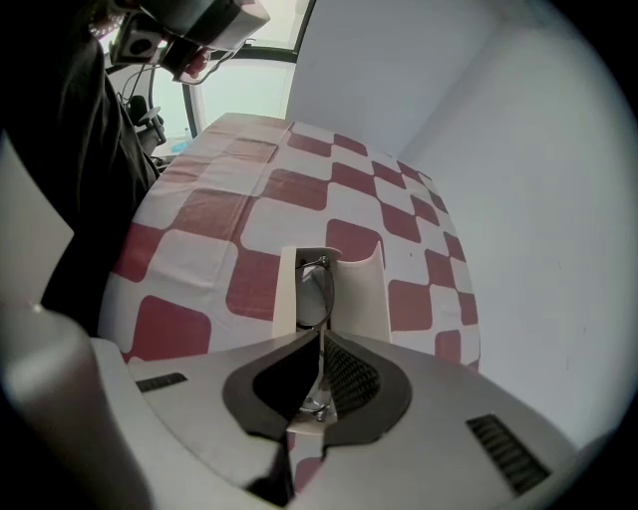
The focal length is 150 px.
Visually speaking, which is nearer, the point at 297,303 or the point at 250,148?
the point at 297,303

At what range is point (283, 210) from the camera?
0.582 feet

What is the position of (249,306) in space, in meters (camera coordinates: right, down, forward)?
(-0.066, 0.048, 0.127)

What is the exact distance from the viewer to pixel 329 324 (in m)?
0.14

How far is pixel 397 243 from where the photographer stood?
215 millimetres

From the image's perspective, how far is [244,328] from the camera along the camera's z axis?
119 millimetres

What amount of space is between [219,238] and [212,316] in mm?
79

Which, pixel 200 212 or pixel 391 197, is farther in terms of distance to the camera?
pixel 391 197

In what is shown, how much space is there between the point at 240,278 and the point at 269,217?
0.252 ft

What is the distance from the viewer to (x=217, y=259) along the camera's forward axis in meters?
0.13

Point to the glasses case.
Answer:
[359, 290]

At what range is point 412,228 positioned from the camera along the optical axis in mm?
243

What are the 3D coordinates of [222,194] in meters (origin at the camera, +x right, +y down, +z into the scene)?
(-0.123, -0.076, 0.161)

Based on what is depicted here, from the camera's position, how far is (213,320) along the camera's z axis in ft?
0.37

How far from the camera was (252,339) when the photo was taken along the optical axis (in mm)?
117

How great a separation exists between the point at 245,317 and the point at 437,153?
1.37 metres

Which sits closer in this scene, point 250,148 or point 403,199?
point 250,148

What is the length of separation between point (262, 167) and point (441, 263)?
344 mm
